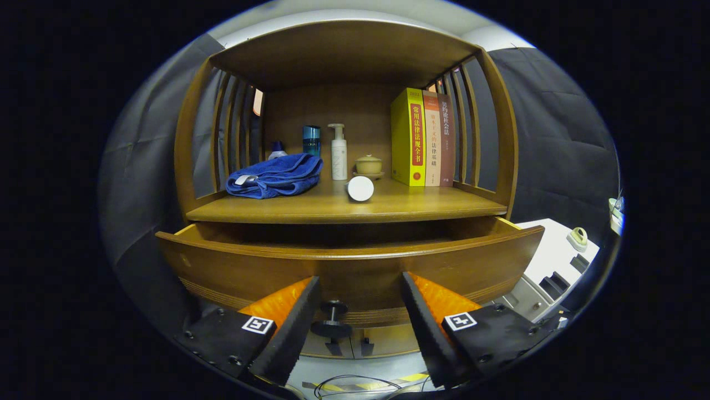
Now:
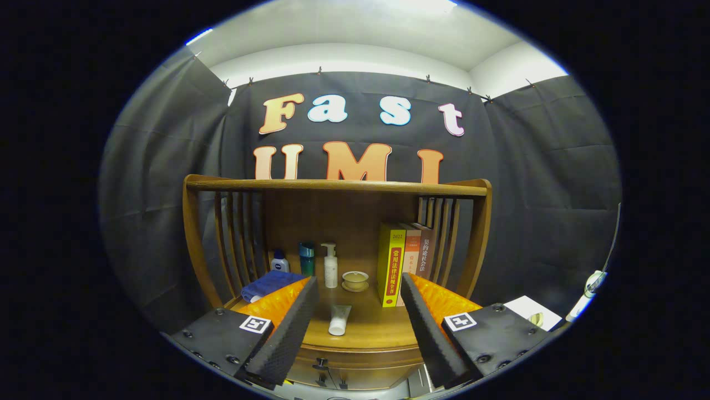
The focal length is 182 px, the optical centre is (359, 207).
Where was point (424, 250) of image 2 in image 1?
[444, 112]
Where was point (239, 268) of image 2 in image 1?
[230, 149]
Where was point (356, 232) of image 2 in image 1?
[366, 114]
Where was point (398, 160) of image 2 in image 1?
hidden
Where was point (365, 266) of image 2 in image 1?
[379, 151]
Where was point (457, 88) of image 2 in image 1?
[448, 35]
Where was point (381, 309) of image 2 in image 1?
[408, 185]
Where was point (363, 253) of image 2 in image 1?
[374, 137]
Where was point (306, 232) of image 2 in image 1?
[310, 119]
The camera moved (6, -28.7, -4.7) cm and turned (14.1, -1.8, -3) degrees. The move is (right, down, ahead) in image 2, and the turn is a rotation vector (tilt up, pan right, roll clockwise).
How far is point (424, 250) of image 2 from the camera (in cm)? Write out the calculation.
Same point in image 1: (444, 112)
Lens distortion: too large to triangulate
Depth ~ 43.4 cm
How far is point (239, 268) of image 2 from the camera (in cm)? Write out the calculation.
Same point in image 1: (230, 149)
Lens distortion: too large to triangulate
Depth ~ 41.3 cm
